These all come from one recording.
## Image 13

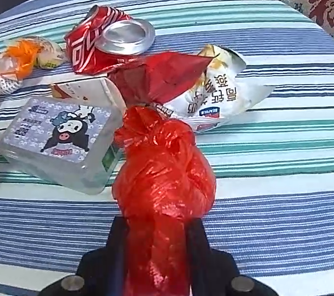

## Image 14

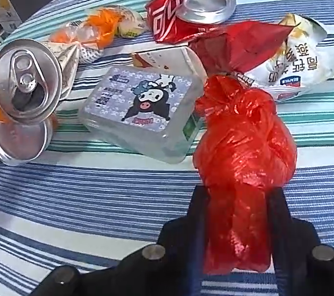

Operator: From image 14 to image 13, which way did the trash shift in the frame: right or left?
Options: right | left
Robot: left
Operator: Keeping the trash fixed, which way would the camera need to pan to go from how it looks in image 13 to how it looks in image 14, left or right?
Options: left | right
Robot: left
